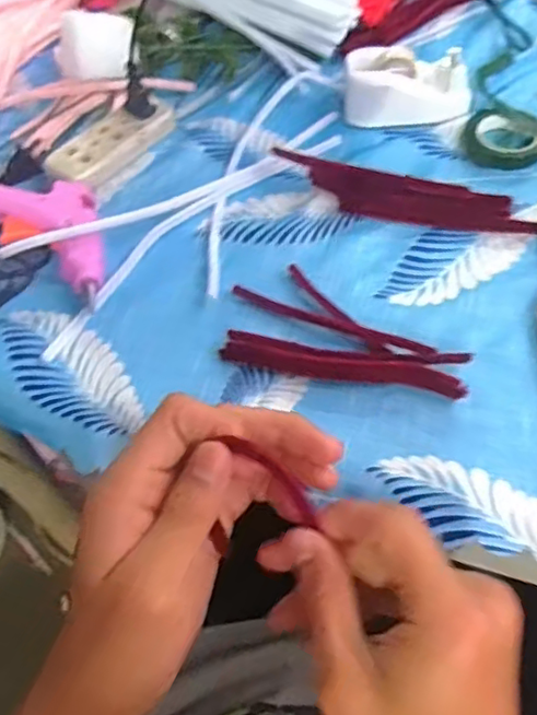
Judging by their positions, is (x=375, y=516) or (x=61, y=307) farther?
(x=61, y=307)

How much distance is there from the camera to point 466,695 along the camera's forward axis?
9.32 inches

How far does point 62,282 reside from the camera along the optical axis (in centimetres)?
45.4

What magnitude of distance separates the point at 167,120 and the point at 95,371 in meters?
0.239

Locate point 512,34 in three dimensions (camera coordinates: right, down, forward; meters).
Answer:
(0.227, -0.300, 0.602)

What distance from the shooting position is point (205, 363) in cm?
42.1

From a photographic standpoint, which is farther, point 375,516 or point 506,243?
point 506,243

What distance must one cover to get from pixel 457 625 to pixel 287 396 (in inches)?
7.40

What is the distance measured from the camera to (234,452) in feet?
0.897

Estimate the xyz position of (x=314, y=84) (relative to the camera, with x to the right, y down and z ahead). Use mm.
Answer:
(40, -237, 569)

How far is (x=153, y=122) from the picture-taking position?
532mm

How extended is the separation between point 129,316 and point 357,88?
265mm

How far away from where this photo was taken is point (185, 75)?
0.605 metres

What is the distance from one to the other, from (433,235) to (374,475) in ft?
0.629

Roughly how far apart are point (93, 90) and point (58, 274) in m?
0.209

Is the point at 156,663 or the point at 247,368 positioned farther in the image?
the point at 247,368

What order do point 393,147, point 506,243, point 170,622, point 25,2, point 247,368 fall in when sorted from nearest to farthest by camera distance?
point 170,622, point 247,368, point 506,243, point 393,147, point 25,2

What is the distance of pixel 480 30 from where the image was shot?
60.9cm

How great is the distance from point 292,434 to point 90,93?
0.419 meters

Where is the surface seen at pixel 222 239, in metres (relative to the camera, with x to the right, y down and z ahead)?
(-0.033, -0.086, 0.481)

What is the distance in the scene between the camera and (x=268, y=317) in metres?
0.436

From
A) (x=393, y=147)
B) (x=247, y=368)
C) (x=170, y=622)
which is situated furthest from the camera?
(x=393, y=147)

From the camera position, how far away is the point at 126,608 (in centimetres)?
25.0
